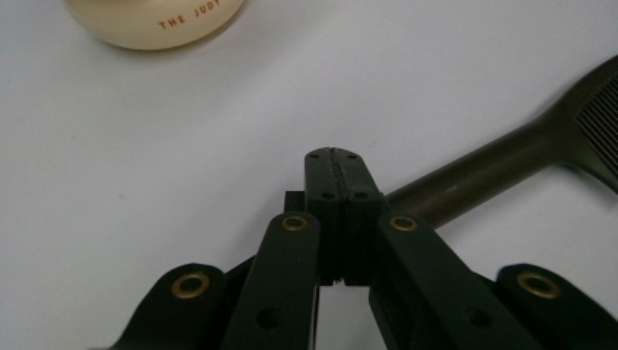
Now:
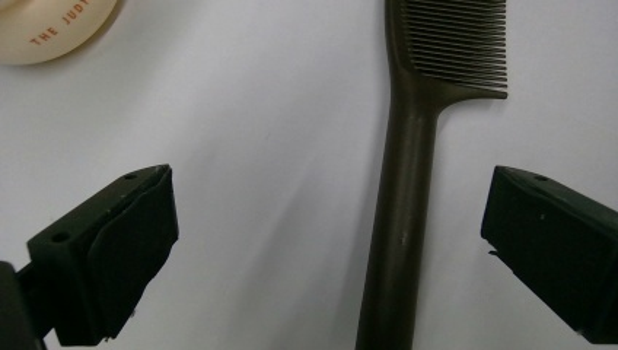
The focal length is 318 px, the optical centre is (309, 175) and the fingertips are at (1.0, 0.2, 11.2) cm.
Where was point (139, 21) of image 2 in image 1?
[252, 30]
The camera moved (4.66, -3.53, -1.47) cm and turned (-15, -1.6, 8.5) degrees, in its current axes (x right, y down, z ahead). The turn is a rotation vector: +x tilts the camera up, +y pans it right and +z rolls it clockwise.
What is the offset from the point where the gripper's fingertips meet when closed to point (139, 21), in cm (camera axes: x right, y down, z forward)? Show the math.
In image 1: (252, 30)
Lens distortion: small
Without the rotation = (252, 30) rotated by (15, 1.6, -8.5) degrees = (221, -73)
Shift in y = -73 − 21 = -94 px
Pixels from centre = -73 − 175 = -248 px
Depth = (focal length × move down − pixels from centre × move ahead) ÷ shift = (318 × (-3.53) − (-248) × (-1.47)) ÷ (-94) = (-1122.54 − 364.56) ÷ (-94) = -1487.1 ÷ (-94) = 15.8 cm
Right of the camera = (x − centre x) × depth ÷ focal length = (139 − 309) × 15.8 ÷ 318 = -8.4 cm
Down from the camera = (y − centre y) × depth ÷ focal length = (21 − 175) × 15.8 ÷ 318 = -7.7 cm
Offset = (right, down, depth) − fingertips = (-8.4, -7.7, 15.8) − (1.0, 0.2, 11.2) = (-9.4, -7.9, 4.6) cm
Between the fingers? no
